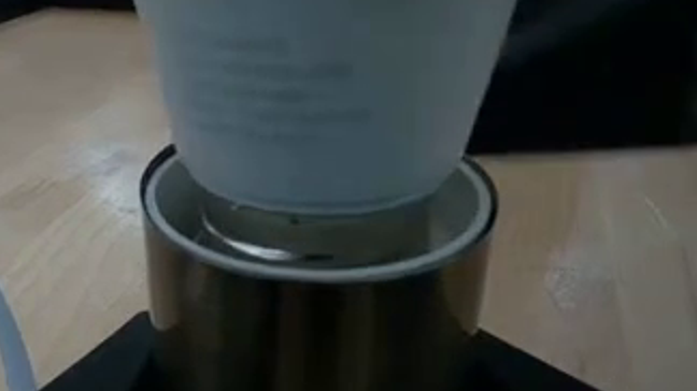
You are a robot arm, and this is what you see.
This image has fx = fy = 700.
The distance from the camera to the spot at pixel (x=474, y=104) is 0.073 m.
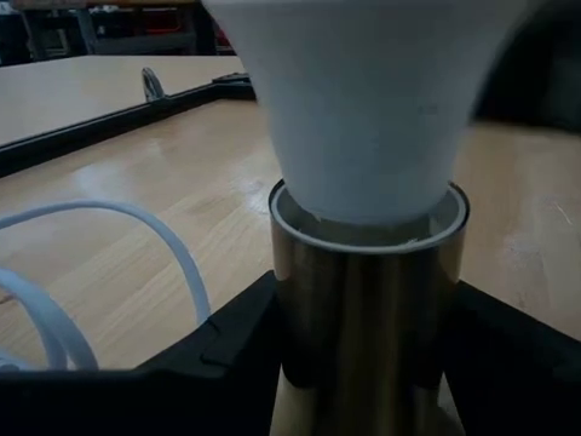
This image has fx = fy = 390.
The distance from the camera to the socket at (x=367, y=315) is 0.072 m.
